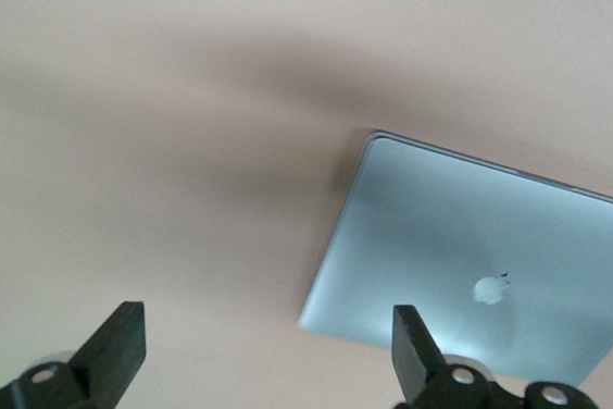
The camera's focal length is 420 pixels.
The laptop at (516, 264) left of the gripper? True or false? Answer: false
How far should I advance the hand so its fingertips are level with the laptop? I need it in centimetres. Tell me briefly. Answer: 20.5 cm or so.
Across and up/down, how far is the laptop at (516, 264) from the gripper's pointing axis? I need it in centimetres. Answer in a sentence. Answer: The gripper should go 20.6 cm to the right and 5.6 cm down.
